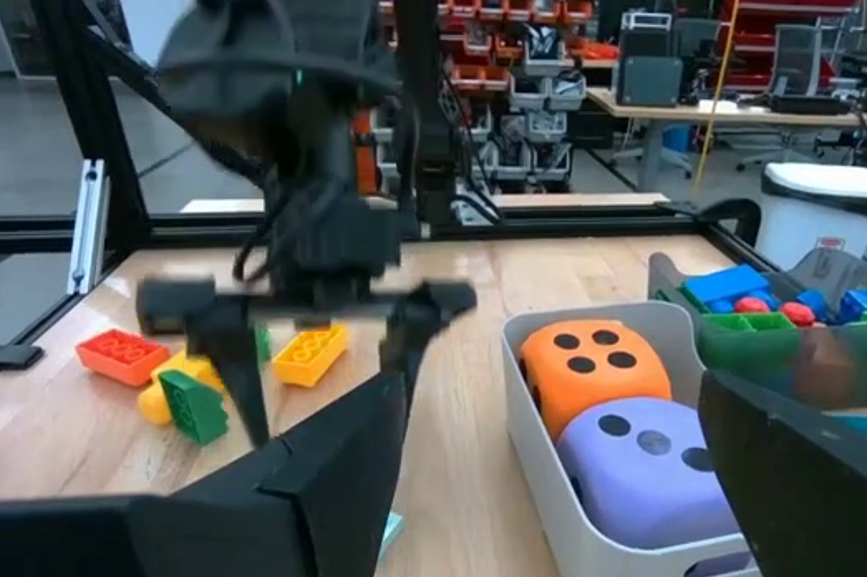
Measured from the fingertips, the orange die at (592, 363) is 0.214 metres away.
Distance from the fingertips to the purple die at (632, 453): 0.163 metres.
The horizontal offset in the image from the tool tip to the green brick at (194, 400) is 0.216 metres to the left.
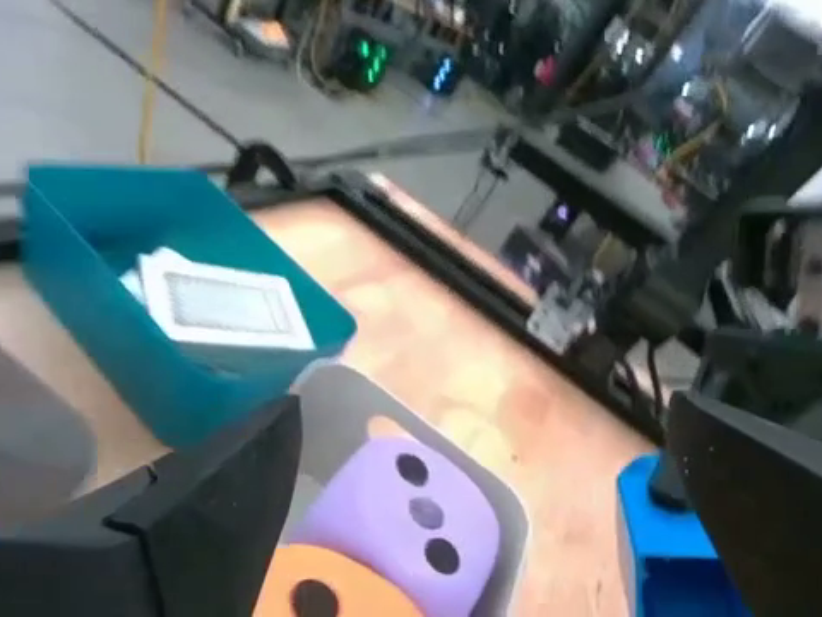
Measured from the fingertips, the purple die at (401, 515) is 0.145 metres away.
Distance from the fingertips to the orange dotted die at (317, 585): 0.120 metres.
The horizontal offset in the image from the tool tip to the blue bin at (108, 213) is 0.228 metres to the left.
